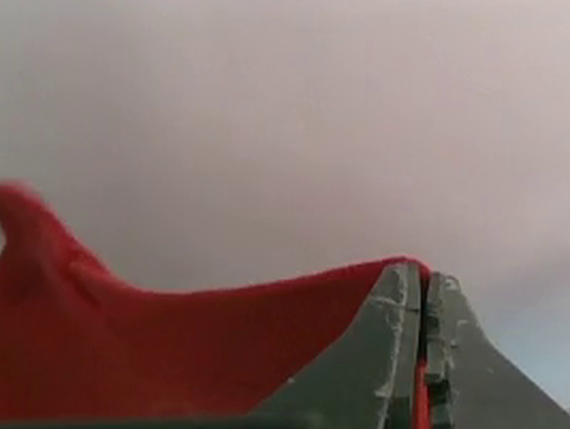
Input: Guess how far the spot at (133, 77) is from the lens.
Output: 60.0 cm.
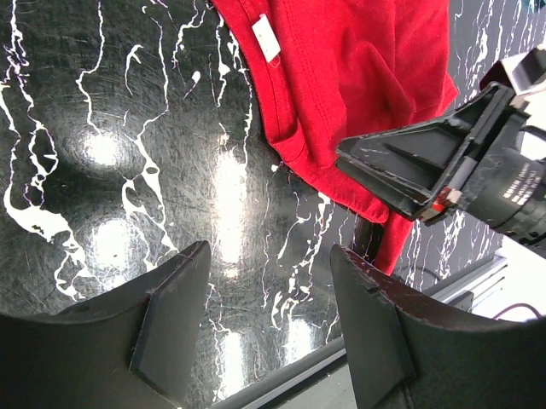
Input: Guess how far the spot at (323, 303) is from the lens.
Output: 34.4 cm.
